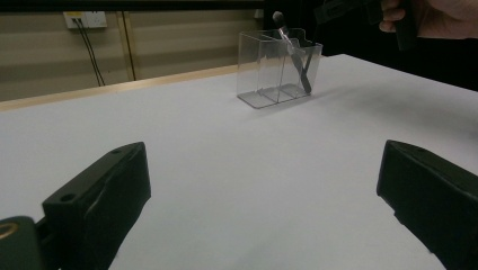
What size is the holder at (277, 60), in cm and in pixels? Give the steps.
Actual size ≈ 13.1 cm
Opposite edges: (238, 68), (317, 68)
Size in the image = 317 - 238 = 79 px
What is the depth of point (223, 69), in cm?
58.7
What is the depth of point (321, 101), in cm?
40.8
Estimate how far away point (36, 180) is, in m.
0.224
